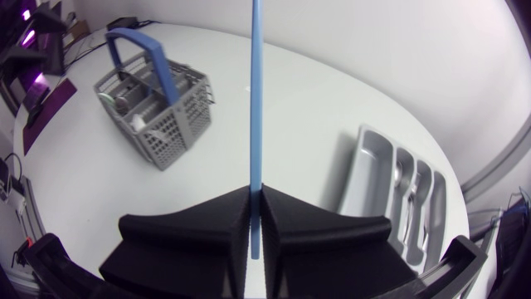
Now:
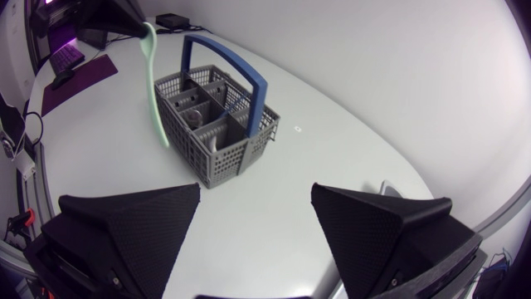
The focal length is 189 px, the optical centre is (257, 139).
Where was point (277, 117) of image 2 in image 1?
[203, 76]
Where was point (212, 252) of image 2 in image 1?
hidden
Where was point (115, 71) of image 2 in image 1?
[75, 90]
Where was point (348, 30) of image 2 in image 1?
out of view
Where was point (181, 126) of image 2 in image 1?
[114, 117]
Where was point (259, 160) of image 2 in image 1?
[210, 129]
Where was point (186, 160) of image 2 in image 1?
[139, 149]
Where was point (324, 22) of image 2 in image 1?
out of view
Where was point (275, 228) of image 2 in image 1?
hidden
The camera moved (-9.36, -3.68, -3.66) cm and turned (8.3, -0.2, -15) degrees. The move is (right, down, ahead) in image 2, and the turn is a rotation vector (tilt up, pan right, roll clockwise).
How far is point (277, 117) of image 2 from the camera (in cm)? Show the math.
Same point in image 1: (203, 76)
Lens distortion: small
Corrected for the turn = (203, 76) rotated by (-8.3, 0.2, 15) degrees = (220, 94)
Parallax in x = 220 - 277 = -57 px
Pixels from centre = 220 - 257 = -37 px
Depth = (focal length * move right - pixels from centre * move ahead) / parallax = (189 * (-9.36) - (-37) * (-3.66)) / (-57) = (-1769.04 - 135.42) / (-57) = -1904.46 / (-57) = 33.4 cm
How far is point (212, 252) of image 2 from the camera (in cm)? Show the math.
Same point in image 1: hidden, so can't triangulate
Depth: about 26.0 cm
